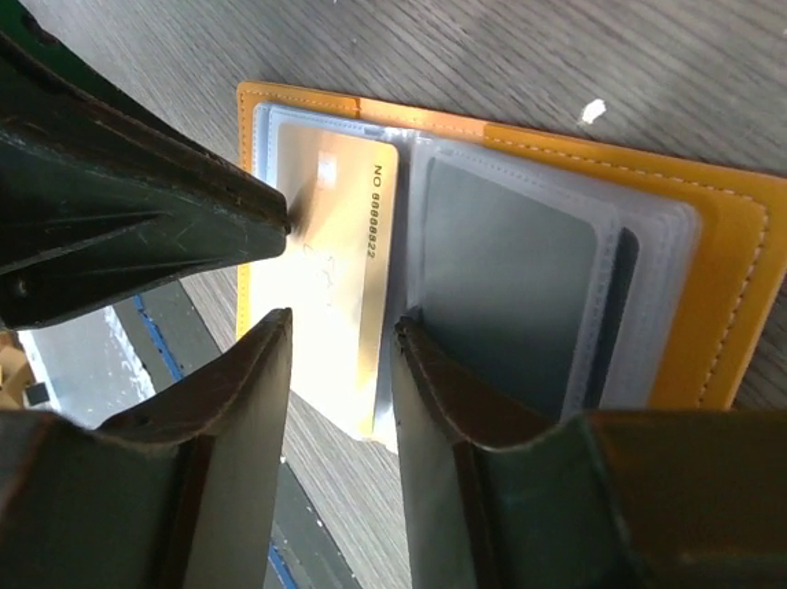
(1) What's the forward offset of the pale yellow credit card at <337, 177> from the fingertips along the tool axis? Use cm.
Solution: 3.0 centimeters.
